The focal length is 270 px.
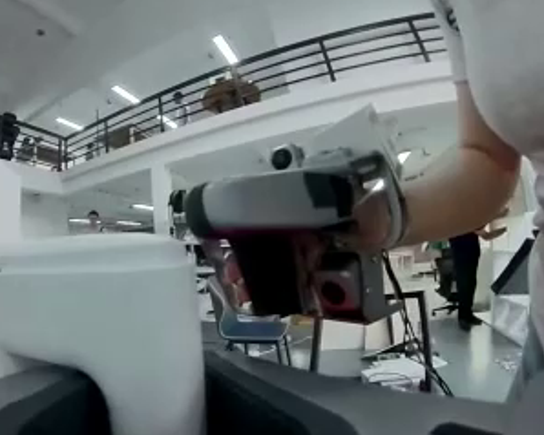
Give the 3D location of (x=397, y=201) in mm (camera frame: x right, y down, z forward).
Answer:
(99, -12, 229)

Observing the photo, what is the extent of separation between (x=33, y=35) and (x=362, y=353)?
6.431 metres

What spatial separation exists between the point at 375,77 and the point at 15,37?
221.42 inches

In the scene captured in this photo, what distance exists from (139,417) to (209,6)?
5.104 m

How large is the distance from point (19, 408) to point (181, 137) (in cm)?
404.2

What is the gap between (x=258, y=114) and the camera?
355.7cm

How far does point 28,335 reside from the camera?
59mm

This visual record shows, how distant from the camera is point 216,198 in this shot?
0.138m

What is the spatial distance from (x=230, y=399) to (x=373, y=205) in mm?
181

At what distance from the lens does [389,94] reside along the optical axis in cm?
329.1

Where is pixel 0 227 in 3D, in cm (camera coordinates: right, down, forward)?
(-267.5, 7.8, 186.8)

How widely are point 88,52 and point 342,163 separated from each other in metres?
5.545

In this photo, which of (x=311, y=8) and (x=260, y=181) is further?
(x=311, y=8)

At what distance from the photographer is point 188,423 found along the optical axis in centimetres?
8.0

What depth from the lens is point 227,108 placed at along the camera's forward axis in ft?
13.104

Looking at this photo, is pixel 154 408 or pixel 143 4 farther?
pixel 143 4

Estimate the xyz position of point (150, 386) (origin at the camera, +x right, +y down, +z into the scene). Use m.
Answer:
(-0.034, 0.053, 0.070)

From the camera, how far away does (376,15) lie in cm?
363.3

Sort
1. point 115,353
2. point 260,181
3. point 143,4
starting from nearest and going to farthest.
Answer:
1. point 115,353
2. point 260,181
3. point 143,4

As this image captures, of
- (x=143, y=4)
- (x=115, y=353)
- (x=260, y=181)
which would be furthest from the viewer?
(x=143, y=4)

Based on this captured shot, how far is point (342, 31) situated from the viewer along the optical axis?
353.9 centimetres

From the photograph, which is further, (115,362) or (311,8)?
(311,8)

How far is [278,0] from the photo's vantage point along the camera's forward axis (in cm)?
385.2
